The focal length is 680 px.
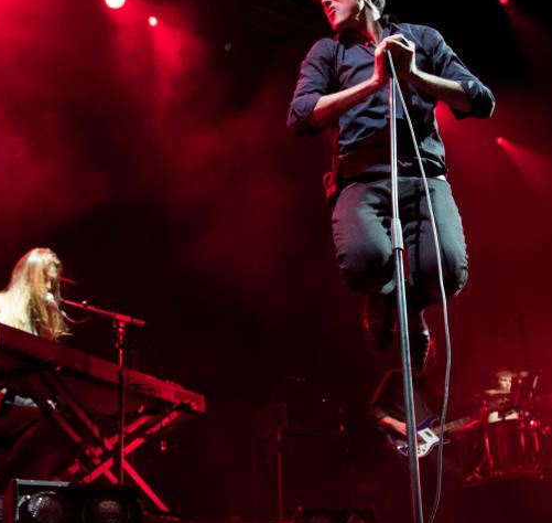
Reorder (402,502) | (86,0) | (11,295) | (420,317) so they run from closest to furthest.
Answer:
1. (420,317)
2. (11,295)
3. (402,502)
4. (86,0)

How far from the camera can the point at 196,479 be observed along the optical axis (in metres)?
5.73

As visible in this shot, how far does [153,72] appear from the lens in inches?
265

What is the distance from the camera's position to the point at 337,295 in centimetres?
716

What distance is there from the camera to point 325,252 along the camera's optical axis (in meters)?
7.18

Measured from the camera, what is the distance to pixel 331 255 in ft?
23.5

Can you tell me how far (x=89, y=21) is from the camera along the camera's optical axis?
6337mm

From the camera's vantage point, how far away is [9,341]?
128 inches

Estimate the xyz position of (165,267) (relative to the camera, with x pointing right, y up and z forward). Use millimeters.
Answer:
(-1023, -59, 6364)

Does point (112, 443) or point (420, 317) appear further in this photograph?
point (112, 443)

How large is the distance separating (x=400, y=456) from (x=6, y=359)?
2.50m

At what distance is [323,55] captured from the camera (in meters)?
2.23

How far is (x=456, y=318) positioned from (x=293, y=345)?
1979 millimetres

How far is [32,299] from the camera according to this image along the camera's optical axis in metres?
4.20

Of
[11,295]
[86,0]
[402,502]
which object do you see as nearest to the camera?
[11,295]

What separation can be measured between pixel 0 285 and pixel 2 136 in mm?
1277

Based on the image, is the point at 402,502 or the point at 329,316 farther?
the point at 329,316

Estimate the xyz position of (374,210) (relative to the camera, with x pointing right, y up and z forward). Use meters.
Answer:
(0.29, 0.15, 2.00)

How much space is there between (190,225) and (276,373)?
65.2 inches

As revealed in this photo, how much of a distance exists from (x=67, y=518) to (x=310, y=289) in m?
5.08

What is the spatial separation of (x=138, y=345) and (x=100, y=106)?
8.18ft

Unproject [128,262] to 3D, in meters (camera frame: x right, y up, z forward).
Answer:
(-1.33, -0.01, 6.19)
